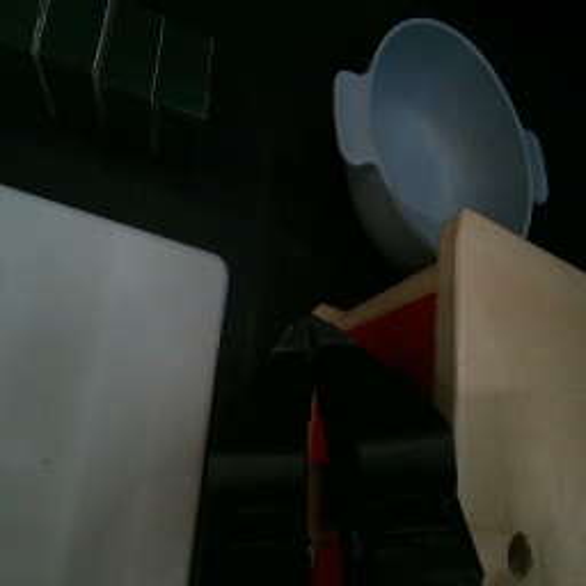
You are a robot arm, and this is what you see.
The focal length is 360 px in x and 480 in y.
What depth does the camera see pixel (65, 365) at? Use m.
That's 0.146m.

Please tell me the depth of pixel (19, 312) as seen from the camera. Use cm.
14.3cm.

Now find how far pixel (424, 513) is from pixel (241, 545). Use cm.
approx 3.6cm

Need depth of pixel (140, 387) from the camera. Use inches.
Pixel (140, 387) sits about 6.1in away.

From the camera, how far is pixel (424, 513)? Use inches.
I'd say 2.7in.

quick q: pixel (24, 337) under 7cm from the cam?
Nope

